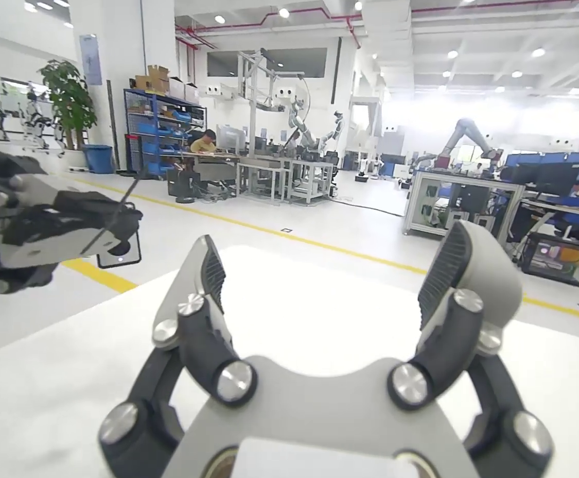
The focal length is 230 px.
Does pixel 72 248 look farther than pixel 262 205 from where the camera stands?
No

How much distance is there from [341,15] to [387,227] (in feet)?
15.150

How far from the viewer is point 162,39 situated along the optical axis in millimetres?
4158

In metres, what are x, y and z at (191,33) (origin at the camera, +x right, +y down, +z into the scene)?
(-2.436, -5.229, 5.856)

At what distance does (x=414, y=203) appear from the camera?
2.999 m

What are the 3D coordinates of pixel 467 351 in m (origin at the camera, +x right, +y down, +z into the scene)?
(0.048, 0.030, 0.058)

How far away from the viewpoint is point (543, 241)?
6.878 feet

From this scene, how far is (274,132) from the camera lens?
190.63 inches

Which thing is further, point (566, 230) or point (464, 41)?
point (464, 41)

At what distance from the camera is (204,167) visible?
396.6 cm

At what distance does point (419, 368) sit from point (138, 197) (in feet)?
14.502

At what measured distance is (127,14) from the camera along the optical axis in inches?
149.86

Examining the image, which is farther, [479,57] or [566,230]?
[479,57]

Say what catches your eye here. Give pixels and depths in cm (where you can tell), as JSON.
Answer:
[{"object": "tie", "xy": [129, 192]}, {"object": "hall", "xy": [284, 161], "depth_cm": 416.0}]

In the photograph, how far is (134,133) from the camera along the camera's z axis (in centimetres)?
439.4

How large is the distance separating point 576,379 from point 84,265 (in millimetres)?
2574

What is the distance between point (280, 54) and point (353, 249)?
19.633 feet

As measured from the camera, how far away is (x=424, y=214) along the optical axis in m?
3.010
